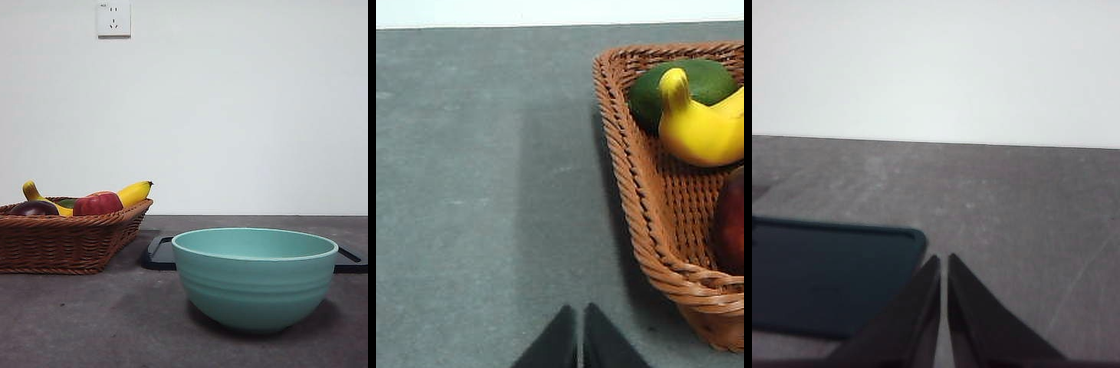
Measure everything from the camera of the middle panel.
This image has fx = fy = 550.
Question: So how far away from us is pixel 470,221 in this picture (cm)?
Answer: Approximately 35.2cm.

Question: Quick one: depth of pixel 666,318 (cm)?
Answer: Maybe 27.9cm.

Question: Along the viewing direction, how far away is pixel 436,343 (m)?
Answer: About 0.270m.

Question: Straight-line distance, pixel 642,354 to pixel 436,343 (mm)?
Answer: 99mm or so.

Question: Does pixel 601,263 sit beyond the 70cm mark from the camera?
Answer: no

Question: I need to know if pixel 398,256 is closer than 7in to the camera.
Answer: no

